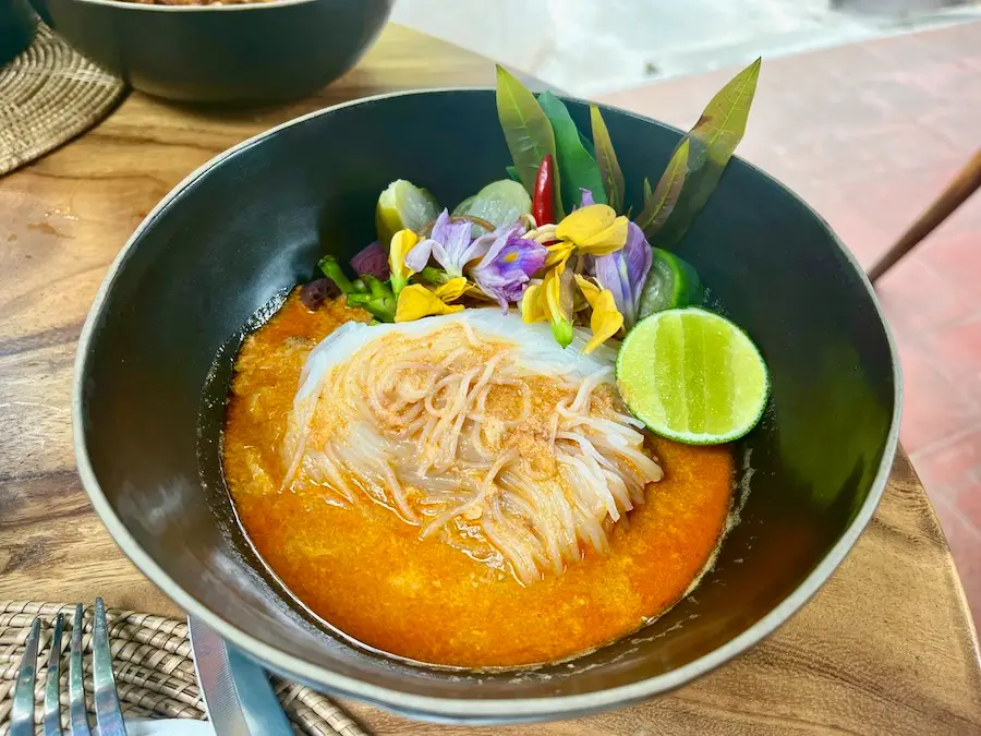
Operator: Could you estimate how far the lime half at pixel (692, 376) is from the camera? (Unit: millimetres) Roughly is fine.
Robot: 280 mm
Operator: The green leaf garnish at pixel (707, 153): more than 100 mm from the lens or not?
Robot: yes
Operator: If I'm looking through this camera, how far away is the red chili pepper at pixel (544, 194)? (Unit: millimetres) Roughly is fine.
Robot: 303 mm
